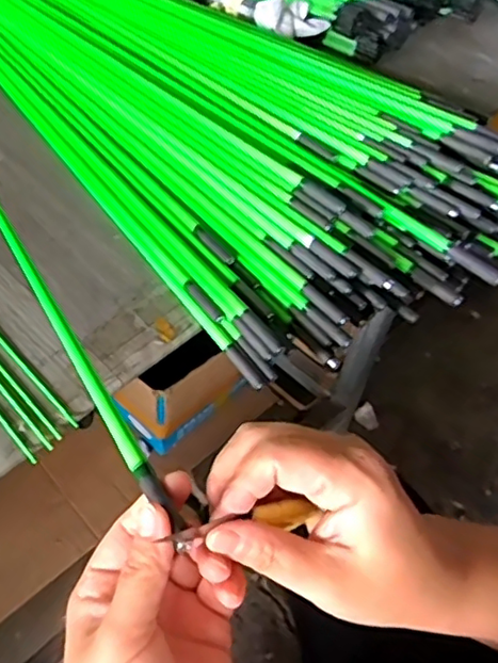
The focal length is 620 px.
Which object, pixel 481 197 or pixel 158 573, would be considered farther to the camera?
pixel 481 197

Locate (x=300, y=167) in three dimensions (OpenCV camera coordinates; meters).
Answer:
(0.034, -0.126, 0.490)

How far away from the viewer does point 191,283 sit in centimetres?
45.3

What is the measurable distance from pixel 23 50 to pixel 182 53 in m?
0.179

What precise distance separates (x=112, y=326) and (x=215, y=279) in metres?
0.082

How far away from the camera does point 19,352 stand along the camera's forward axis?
413mm

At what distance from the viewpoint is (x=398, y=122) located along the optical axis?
1.757 ft

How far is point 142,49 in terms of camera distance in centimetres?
60.9

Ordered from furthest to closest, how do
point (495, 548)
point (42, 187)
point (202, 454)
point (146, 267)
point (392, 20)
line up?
point (202, 454) → point (392, 20) → point (42, 187) → point (146, 267) → point (495, 548)

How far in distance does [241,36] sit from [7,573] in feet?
2.801

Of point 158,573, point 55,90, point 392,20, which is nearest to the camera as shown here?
point 158,573

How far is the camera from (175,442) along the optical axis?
1104mm

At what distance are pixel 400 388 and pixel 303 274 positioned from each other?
934mm

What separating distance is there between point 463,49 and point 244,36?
0.231m

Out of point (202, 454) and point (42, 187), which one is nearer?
point (42, 187)

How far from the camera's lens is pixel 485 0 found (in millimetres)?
749

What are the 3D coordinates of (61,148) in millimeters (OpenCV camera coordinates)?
(-177, -170, 549)

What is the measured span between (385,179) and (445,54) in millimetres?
268

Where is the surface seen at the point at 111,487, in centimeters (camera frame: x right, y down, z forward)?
(-24.0, 26.5, 101.9)

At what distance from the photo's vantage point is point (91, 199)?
0.515 metres

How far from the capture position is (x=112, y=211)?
1.654 ft

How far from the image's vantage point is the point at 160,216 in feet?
1.608
